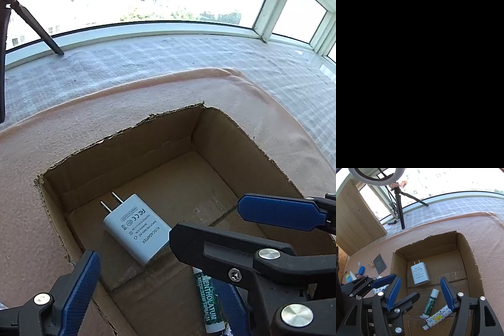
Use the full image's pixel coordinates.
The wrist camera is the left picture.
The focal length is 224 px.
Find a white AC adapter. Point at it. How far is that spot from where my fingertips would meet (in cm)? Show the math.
Where the fingertips would meet: at (155, 254), depth ≈ 13.1 cm
White AC adapter: at (137, 228), depth ≈ 16.5 cm
Ahead = object depth − fingertip depth = 16.5 − 13.1 = 3.4 cm
Right of the fingertips ≈ -1.4 cm
Down from the fingertips ≈ -1.1 cm
Total distance = √(ahead² + right² + down²) = √(3.4² + (-1.4)² + (-1.1)²) = 3.8 cm
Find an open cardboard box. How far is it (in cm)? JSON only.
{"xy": [137, 152], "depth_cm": 19.3}
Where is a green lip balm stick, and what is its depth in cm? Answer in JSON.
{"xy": [207, 300], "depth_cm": 16.0}
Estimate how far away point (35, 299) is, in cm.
7.2
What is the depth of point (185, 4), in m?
0.420
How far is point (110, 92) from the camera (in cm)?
28.2
